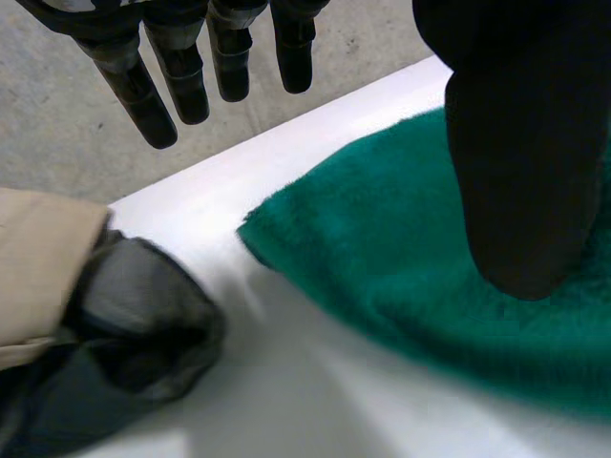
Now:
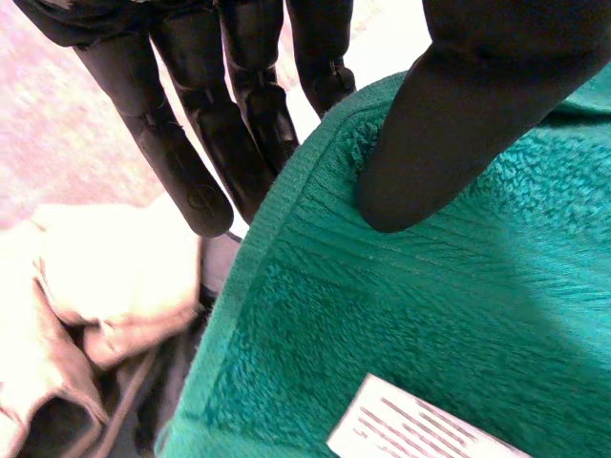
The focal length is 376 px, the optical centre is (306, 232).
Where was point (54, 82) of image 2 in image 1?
out of view
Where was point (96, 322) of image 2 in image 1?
out of view
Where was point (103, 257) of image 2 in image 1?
out of view
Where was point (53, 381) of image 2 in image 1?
out of view
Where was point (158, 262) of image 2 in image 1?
[19, 257]
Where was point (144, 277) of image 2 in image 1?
out of view
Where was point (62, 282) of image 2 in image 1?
out of view
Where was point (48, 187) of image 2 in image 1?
out of view
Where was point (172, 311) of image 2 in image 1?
[12, 332]
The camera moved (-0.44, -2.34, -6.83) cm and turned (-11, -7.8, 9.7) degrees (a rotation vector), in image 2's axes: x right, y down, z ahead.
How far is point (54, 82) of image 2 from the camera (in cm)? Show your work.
In image 1: out of view, so can't triangulate
Depth ≈ 50.4 cm
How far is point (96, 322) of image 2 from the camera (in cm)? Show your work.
In image 1: out of view, so can't triangulate
Depth ≈ 22.5 cm
